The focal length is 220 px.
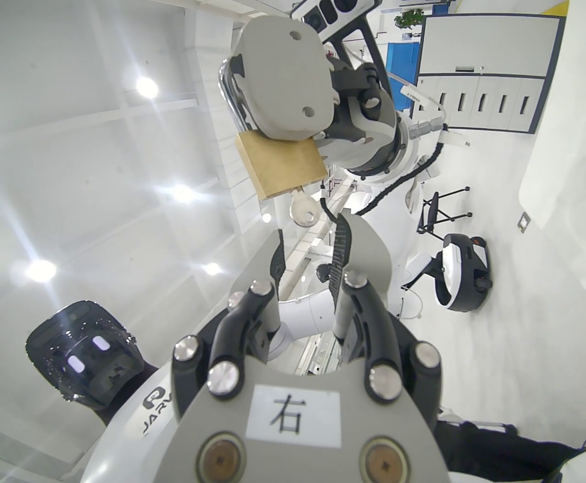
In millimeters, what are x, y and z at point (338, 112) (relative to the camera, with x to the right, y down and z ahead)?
(22, -66, 123)

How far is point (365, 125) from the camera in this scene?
13.6 centimetres

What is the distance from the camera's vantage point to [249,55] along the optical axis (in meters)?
0.098

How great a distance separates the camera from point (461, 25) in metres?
1.332

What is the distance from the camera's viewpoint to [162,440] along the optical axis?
25.1 centimetres

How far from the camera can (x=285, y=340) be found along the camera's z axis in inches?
21.26

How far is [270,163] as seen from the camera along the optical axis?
11.2 cm

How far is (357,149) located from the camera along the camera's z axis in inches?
6.39

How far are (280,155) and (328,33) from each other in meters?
0.135

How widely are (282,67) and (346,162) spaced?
101mm

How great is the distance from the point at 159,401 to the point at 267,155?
0.391 m

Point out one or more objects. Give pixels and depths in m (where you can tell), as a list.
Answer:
- silver key [303, 211]
- lock [279, 165]: 0.114 m

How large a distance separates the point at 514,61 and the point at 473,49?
0.920 ft

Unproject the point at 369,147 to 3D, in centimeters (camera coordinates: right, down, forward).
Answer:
(5.4, -6.2, 16.5)

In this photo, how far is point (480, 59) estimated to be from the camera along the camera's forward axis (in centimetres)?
137.9
